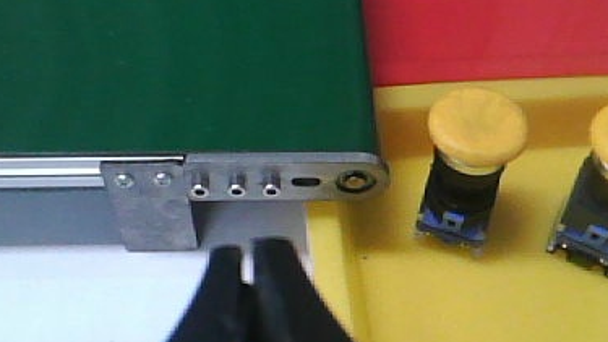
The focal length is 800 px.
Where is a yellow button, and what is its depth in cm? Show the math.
Pixel: (479, 127)
Opposite edges: (428, 128), (526, 128)
Span in the image = 526 - 428 = 98 px
Real span: about 3.7 cm
Depth = focal length * real span / span in the image = 800 * 3.7 / 98 = 30.2 cm
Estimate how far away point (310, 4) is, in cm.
36.7
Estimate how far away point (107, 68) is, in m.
0.345
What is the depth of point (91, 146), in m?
0.319
